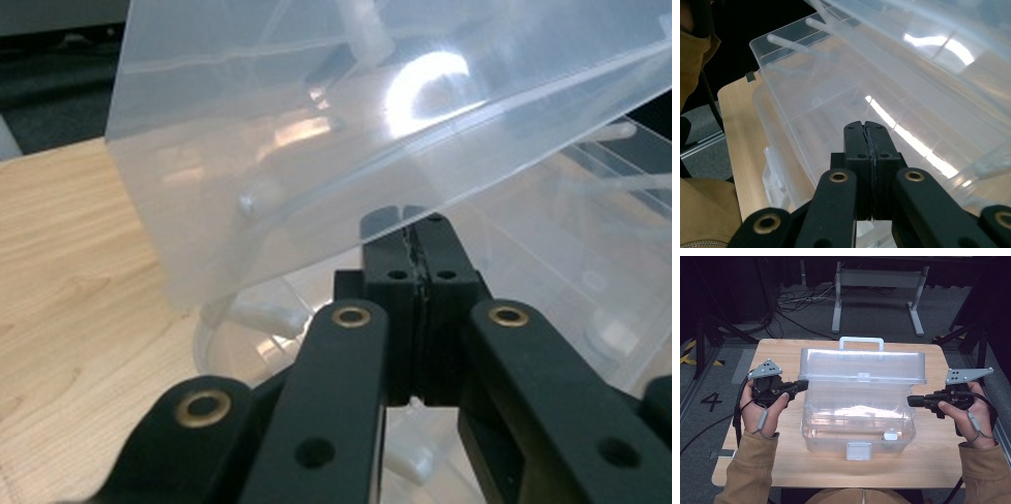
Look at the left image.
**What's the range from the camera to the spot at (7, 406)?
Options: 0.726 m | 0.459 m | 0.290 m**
0.290 m

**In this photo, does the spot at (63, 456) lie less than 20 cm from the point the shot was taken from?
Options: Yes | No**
No

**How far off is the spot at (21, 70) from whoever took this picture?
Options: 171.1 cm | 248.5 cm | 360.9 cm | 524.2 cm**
171.1 cm

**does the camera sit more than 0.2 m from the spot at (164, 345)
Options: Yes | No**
Yes

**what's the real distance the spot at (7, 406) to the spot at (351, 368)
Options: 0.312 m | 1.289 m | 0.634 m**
0.312 m

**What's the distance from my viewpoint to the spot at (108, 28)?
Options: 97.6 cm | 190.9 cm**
190.9 cm

